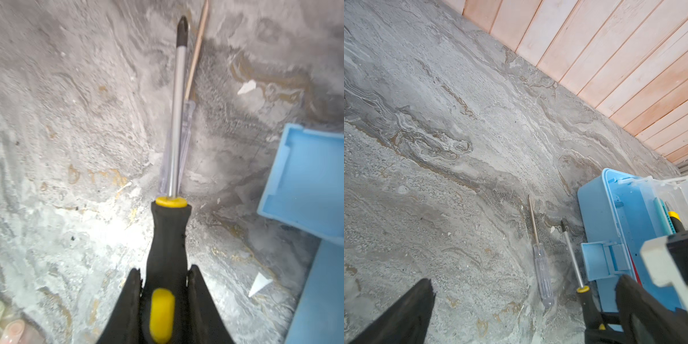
> Say the depth of the point at (687, 167). Answer in cm.
73.7 centimeters
> What's the range from the camera to the point at (535, 236) (cm)?
28.7 centimeters
> What depth would a depth sensor at the camera report for the black-yellow screwdriver at pixel (574, 258) (cm)?
29.1 centimeters
> At what distance from the camera does the point at (628, 119) appear (cm)?
62.9 centimeters
> Depth estimate for the point at (639, 140), please. Answer in cm.
63.7 centimeters
